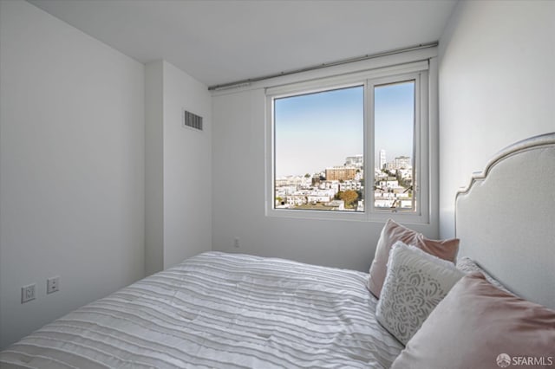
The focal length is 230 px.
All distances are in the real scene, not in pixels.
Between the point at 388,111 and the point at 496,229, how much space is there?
1910 mm

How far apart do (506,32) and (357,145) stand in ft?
5.41

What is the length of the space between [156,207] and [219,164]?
1026 millimetres

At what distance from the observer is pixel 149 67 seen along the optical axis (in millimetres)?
2625

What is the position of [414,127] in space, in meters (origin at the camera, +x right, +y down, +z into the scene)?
(1.47, -0.61, 2.49)

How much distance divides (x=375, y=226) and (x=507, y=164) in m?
1.65

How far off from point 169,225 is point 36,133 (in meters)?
1.35

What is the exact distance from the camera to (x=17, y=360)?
2.61 ft

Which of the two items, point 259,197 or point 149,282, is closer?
point 149,282

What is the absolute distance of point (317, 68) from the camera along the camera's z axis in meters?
2.70

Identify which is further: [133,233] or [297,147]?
[297,147]

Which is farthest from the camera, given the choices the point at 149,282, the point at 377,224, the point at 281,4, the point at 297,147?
the point at 297,147

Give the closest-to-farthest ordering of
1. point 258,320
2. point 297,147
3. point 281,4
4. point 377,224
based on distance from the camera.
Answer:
1. point 258,320
2. point 281,4
3. point 377,224
4. point 297,147

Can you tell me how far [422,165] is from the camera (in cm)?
240

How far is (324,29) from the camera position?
2049 mm

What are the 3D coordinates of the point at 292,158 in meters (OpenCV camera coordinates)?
(0.20, -0.34, 3.07)

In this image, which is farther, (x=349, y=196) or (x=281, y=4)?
(x=349, y=196)

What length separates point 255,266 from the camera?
1.65 m

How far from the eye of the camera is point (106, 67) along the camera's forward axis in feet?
7.48

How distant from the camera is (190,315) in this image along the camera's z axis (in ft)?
3.59

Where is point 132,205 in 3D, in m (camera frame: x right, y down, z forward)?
(-1.57, 0.23, 2.52)

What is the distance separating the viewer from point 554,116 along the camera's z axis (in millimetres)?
803

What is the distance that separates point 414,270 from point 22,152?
2.58m
